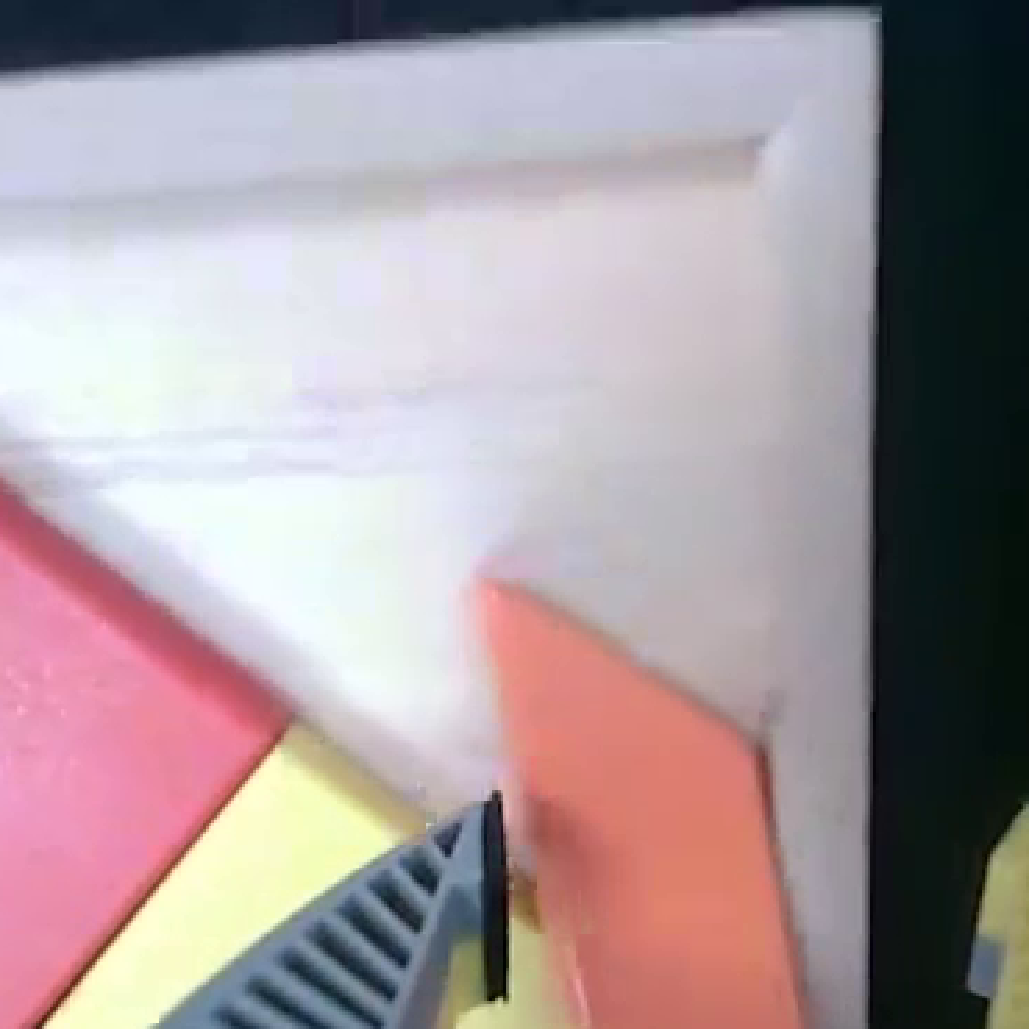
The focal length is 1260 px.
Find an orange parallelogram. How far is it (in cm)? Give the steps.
Position in the image: (649, 888)
Edge pixels: (533, 893), (776, 850)
Apparent size = sqrt((776 - 533)^2 + (893 - 850)^2) = 247 px
Physical size: about 2.8 cm
Distance from the camera = focal length * physical size / apparent size = 1260 * 2.8 / 247 = 14.3 cm
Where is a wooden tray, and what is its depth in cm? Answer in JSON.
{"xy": [827, 335], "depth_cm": 12.5}
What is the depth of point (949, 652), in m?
0.14
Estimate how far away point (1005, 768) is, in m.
0.14
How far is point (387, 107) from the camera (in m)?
0.12
